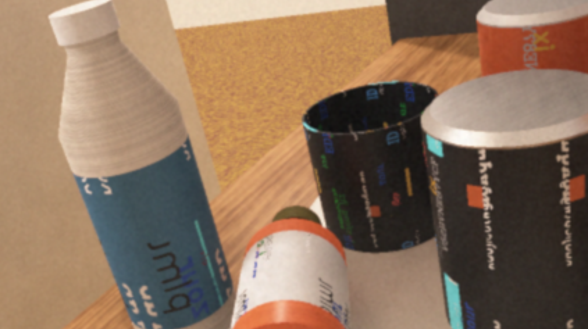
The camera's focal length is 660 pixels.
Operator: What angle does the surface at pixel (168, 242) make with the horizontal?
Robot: About 90 deg
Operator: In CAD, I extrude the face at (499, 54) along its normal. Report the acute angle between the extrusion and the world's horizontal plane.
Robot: About 0 deg
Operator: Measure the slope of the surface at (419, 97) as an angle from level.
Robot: About 90 deg
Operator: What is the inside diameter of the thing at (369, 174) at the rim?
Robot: About 7.7 centimetres
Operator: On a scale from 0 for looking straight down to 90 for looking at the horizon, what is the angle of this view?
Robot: About 66 deg
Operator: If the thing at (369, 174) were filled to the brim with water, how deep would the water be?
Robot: About 7.6 centimetres
